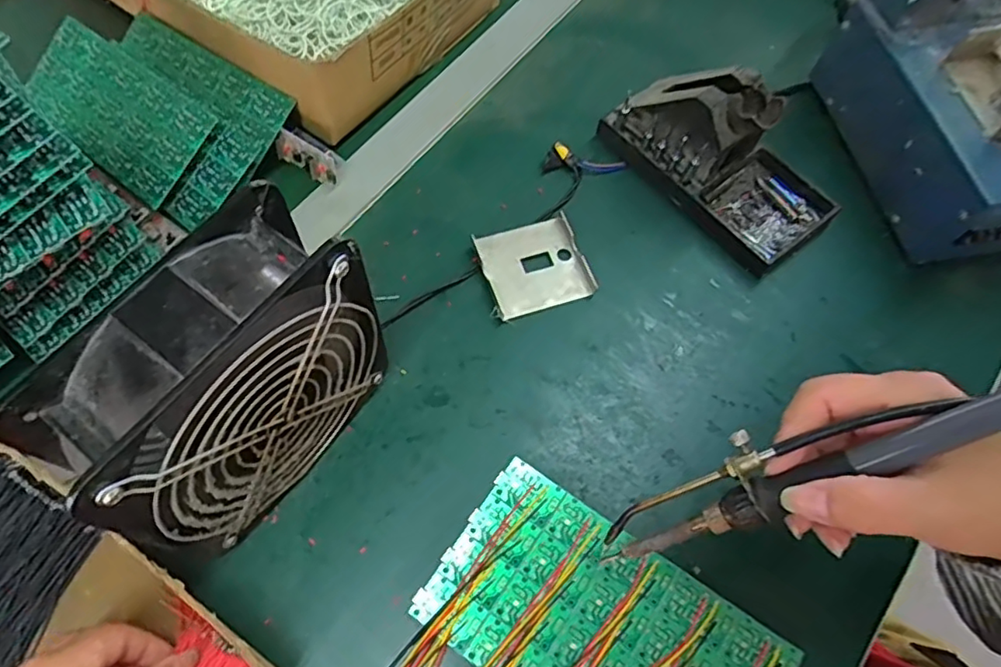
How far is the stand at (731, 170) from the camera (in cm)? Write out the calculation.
Edges: (653, 82), (816, 235)
Physical span ~ 15.1 cm
Apparent span = sqrt((816 - 653)**2 + (235 - 82)**2) = 224 px
Focal length ~ 600 px
Depth = focal length * physical span / apparent span = 600 * 15.1 / 224 = 40.4 cm
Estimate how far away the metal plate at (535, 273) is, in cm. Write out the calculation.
Edges: (484, 279), (579, 250)
Physical span ~ 6.8 cm
Apparent span = sqrt((579 - 484)**2 + (279 - 250)**2) = 99 px
Depth = focal length * physical span / apparent span = 600 * 6.8 / 99 = 41.2 cm
